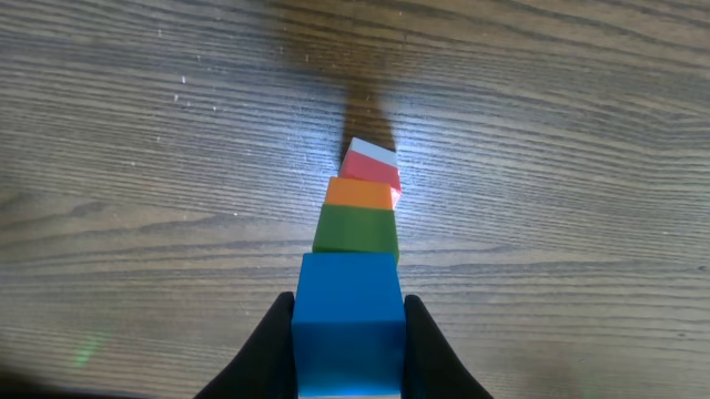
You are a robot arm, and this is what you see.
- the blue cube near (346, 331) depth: 78 millimetres.
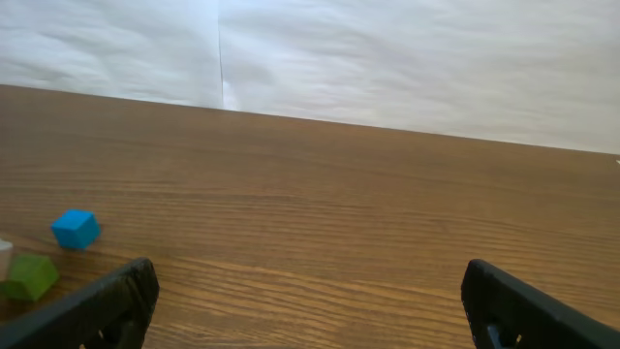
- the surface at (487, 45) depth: 533 millimetres.
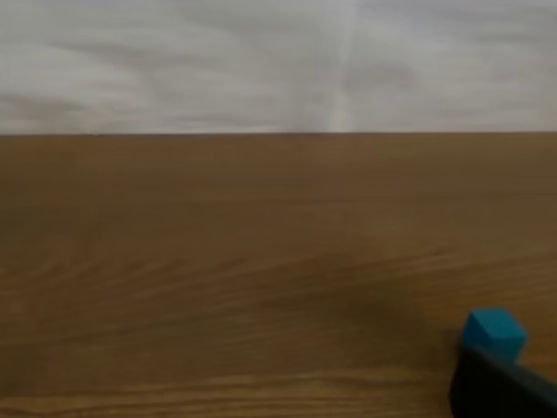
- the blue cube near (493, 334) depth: 352 millimetres.
